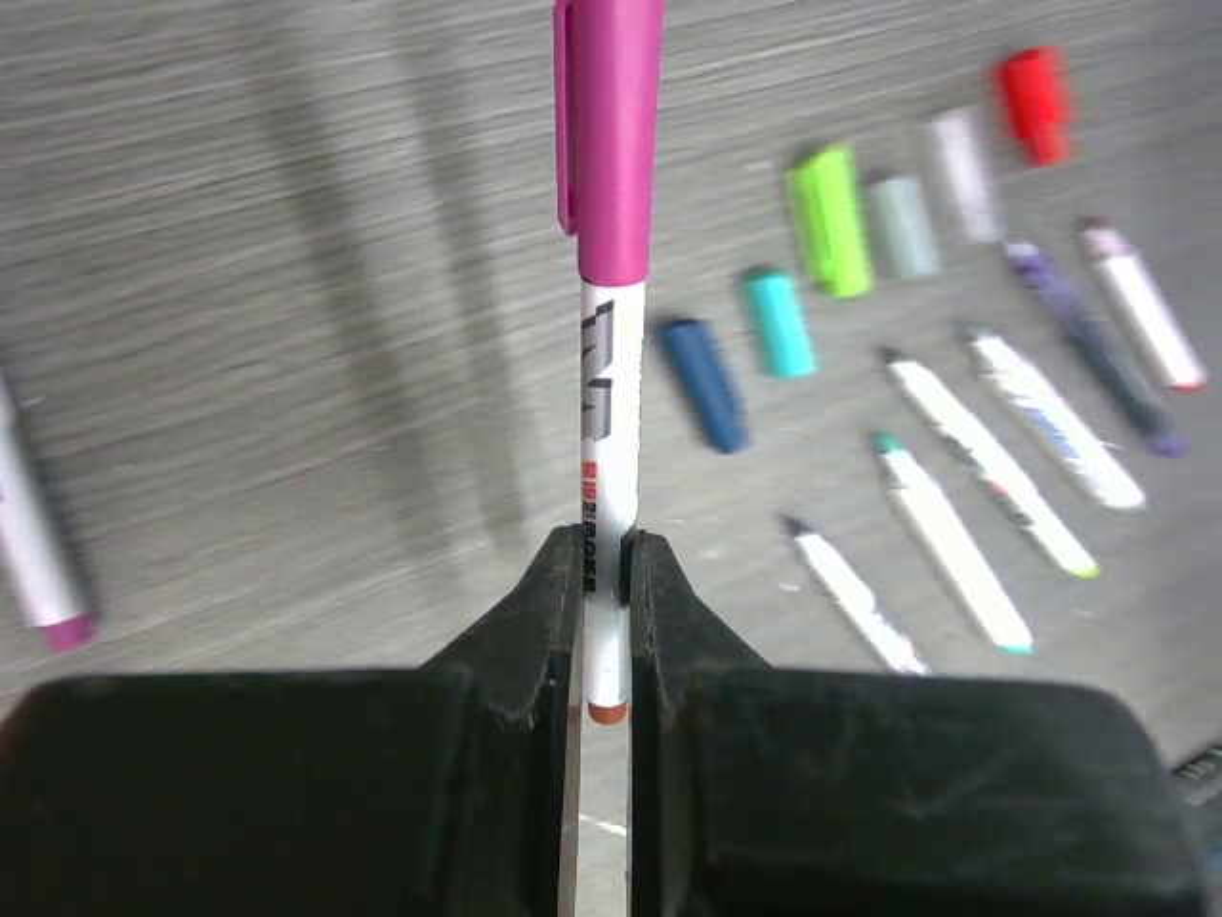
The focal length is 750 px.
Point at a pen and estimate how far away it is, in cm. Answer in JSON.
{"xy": [1033, 266], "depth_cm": 24.5}
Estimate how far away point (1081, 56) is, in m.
0.241
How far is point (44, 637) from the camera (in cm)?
17.3
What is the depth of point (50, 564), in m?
0.164
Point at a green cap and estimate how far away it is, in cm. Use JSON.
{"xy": [825, 201], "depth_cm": 21.0}
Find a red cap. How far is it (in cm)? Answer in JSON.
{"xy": [1033, 86], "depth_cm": 22.4}
